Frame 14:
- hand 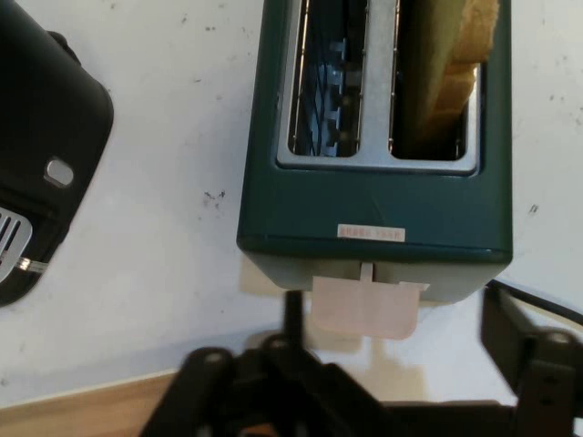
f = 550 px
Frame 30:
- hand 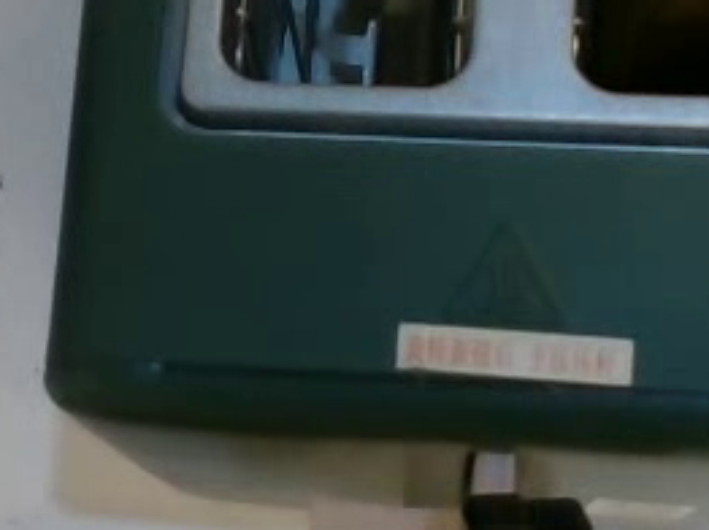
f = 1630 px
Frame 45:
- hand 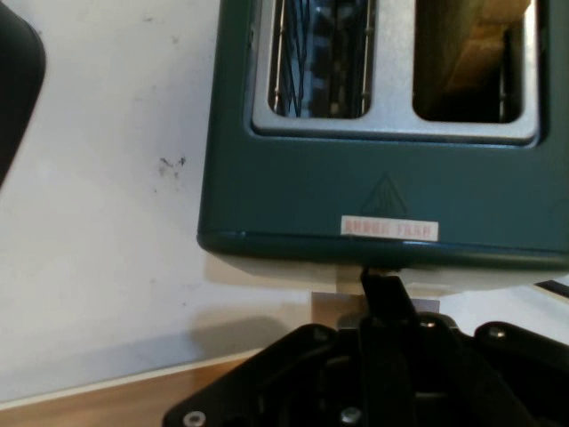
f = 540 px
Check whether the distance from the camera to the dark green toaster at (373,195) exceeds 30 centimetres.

no

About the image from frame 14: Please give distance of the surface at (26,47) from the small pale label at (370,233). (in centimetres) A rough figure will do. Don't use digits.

twenty-six centimetres

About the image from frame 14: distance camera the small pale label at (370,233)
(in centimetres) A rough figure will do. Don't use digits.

twenty-five centimetres

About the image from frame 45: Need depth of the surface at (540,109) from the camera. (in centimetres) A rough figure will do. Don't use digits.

eighteen centimetres

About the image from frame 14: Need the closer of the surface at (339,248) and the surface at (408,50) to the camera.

the surface at (339,248)

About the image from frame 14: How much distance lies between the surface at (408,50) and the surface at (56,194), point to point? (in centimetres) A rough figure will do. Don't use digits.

twenty-eight centimetres

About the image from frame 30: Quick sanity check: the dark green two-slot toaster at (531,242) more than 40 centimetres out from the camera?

no

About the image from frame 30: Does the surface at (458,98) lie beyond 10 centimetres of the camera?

yes

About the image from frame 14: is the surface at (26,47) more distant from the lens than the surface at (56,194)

no

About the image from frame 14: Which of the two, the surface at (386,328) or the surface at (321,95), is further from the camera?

the surface at (321,95)

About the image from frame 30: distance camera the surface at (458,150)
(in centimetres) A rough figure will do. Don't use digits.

twenty-three centimetres

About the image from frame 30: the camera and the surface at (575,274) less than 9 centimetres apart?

no

